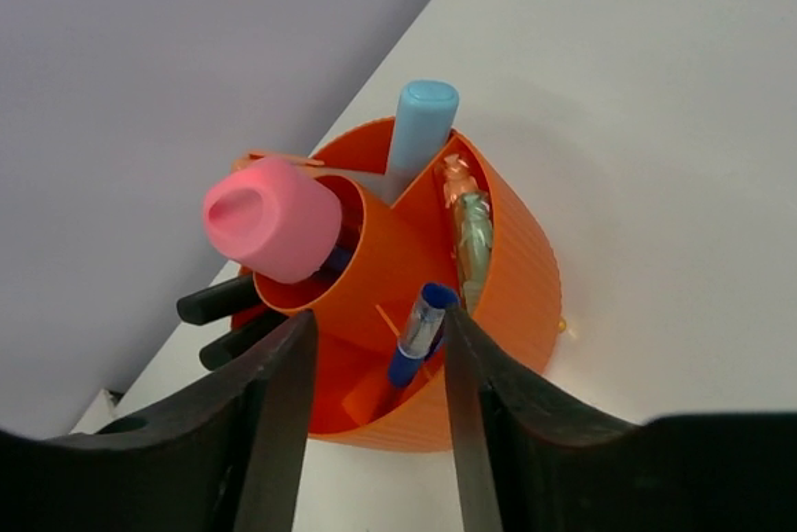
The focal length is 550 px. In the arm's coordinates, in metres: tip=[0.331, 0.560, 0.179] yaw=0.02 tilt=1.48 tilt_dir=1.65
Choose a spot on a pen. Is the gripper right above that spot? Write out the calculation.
Pen: at (428, 102)
Going straight down, the gripper lands at: (562, 434)
Gap right in the picture ~ 0.009 m (measured in the arm's xy plane; from this camera angle, the point appears left of the landing spot)
Gap up in the picture ~ 0.102 m
Picture right, in the arm's axes = (cos(yaw), sin(yaw)) = (cos(0.02), sin(0.02)) = (1.000, 0.020)
Picture up, in the arm's axes = (-sin(yaw), cos(yaw)) = (-0.020, 1.000)
Move = gap right * picture right + gap up * picture up = 0.009 * (1.000, 0.020) + 0.102 * (-0.020, 1.000) = (0.007, 0.102) m
New position = tip + move = (0.331, 0.560) + (0.007, 0.102) = (0.338, 0.662) m
Distance to move = sqrt(0.007**2 + 0.102**2) = 0.102 m
Lined up (within 0.02 m)? 0.102 >= 0.02, so no
